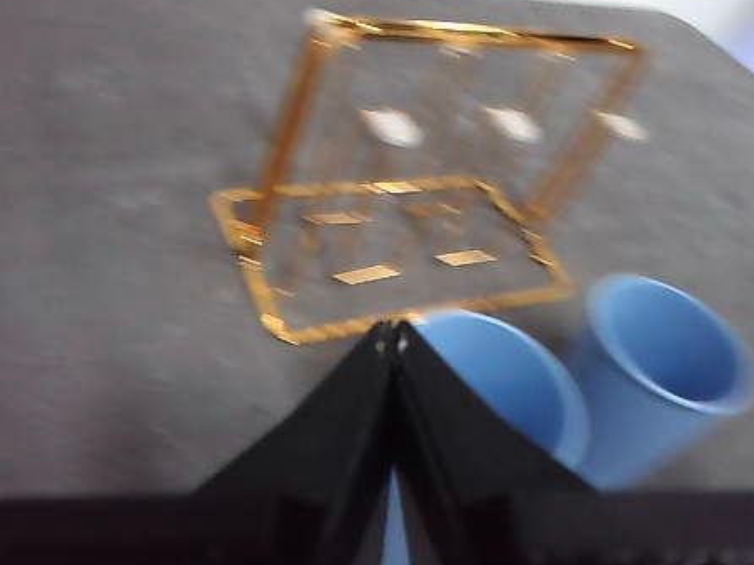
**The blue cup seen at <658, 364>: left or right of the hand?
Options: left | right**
right

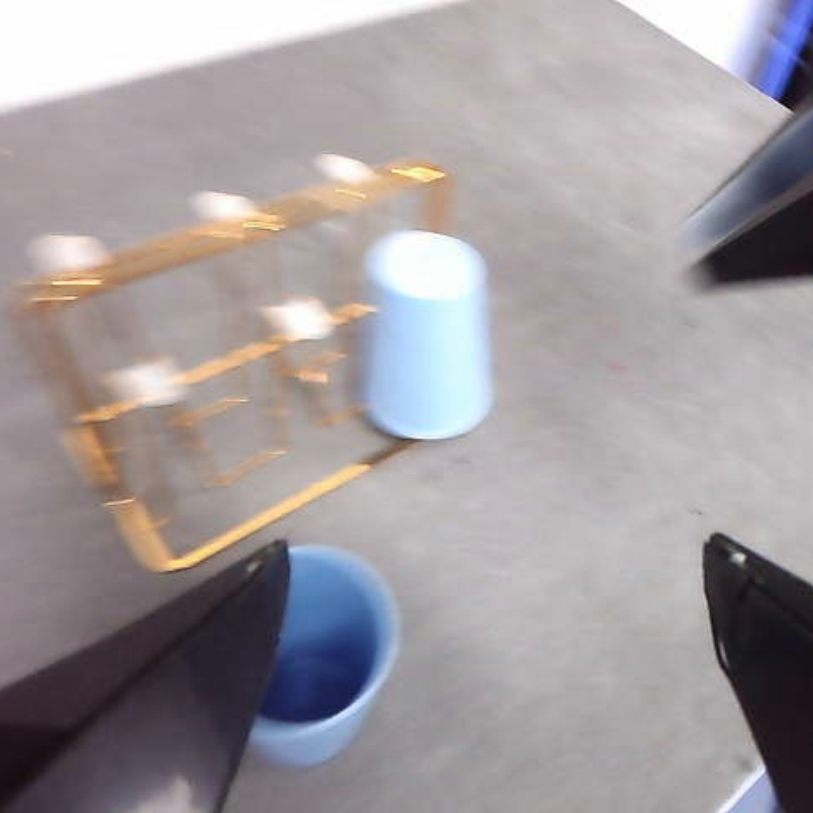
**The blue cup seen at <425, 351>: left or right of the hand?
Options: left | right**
left

